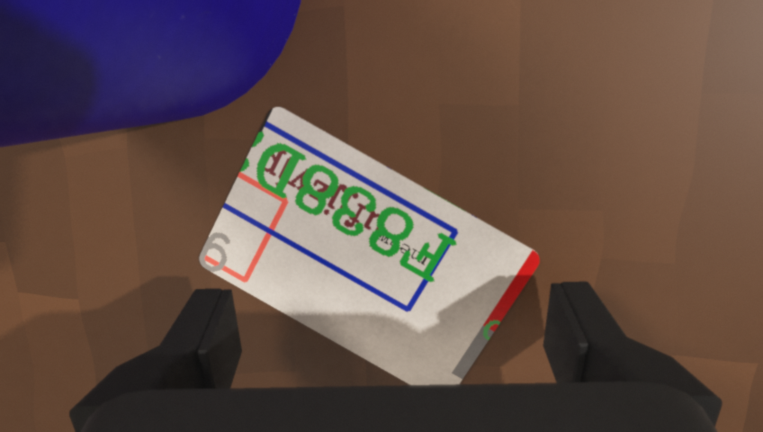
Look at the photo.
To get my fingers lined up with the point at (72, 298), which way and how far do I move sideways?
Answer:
10.0 centimeters left.
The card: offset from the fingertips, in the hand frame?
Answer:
0.7 centimeters left, 0.7 centimeters up and 2.1 centimeters forward.
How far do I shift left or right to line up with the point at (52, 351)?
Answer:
10.9 centimeters left.
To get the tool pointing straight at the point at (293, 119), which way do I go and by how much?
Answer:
2.7 centimeters left and 4.3 centimeters up.
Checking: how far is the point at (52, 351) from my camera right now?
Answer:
About 19.3 centimeters.
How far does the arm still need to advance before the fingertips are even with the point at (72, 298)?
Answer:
About 2.8 centimeters.
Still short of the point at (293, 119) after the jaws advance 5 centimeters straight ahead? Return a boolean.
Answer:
False
